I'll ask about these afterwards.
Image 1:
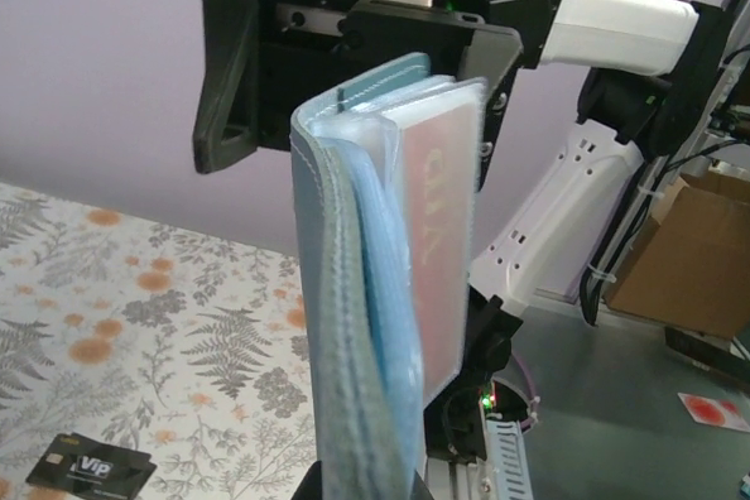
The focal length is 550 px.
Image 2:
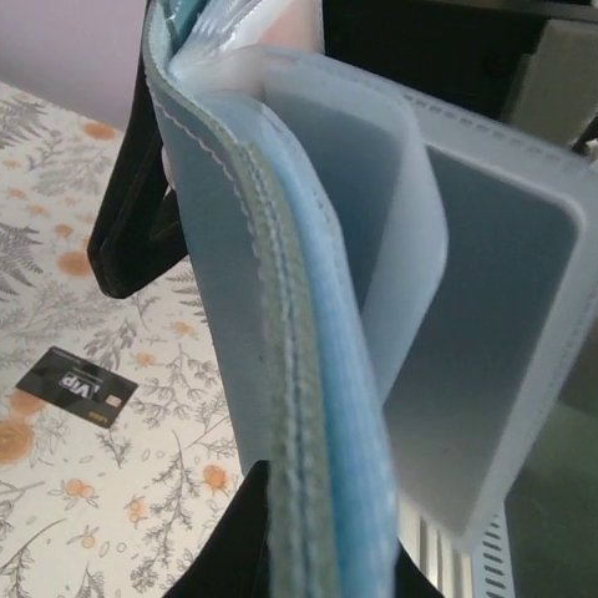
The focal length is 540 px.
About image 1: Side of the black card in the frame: left.
